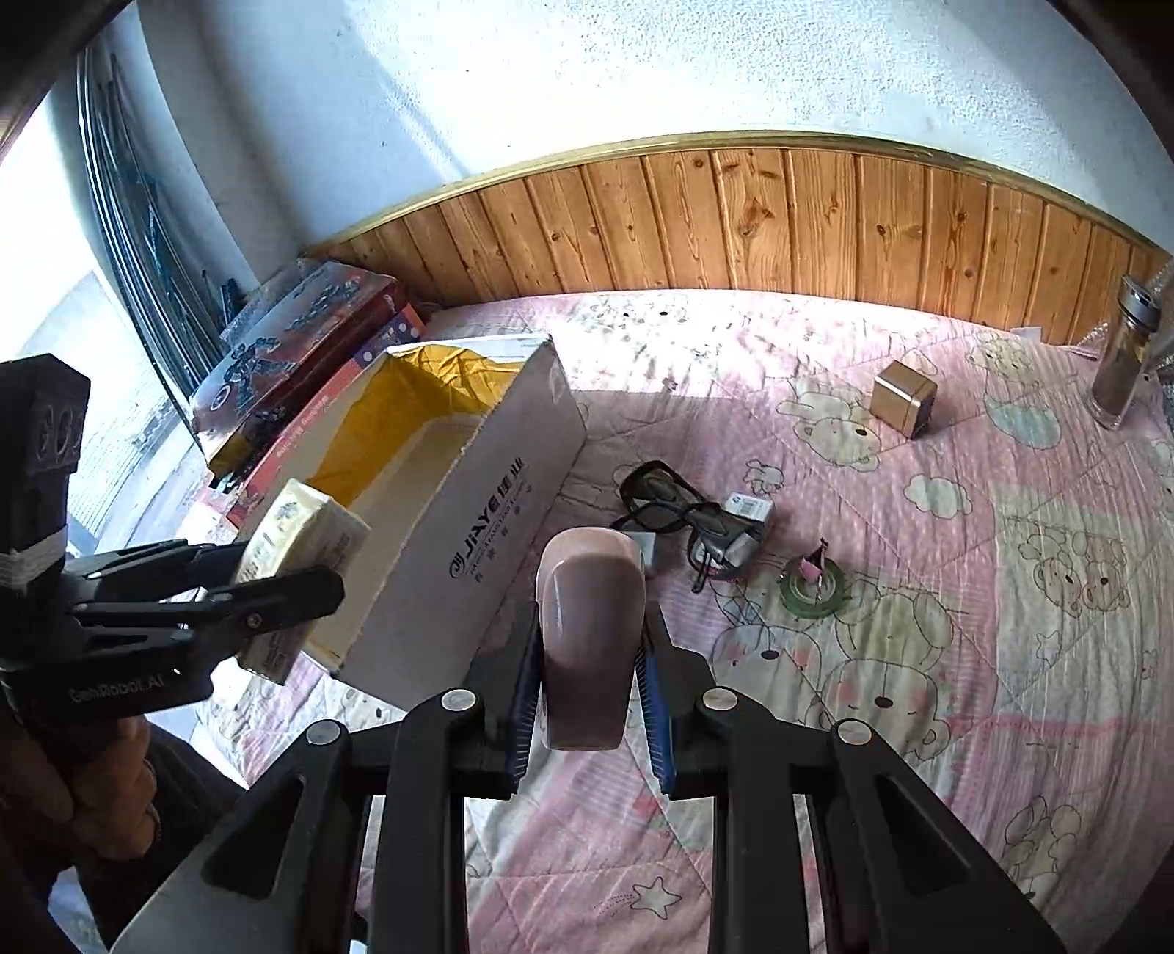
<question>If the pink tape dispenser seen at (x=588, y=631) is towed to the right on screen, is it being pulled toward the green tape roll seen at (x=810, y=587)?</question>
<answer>yes</answer>
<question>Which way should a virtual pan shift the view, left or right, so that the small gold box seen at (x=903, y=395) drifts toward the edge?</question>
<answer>left</answer>
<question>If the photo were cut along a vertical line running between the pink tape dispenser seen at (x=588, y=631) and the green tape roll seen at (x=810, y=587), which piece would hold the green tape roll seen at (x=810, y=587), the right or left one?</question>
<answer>right</answer>
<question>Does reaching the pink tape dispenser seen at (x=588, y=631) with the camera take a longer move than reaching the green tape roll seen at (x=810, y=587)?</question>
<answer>no</answer>
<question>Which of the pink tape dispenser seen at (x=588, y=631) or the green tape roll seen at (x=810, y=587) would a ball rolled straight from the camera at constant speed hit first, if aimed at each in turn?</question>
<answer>the pink tape dispenser</answer>
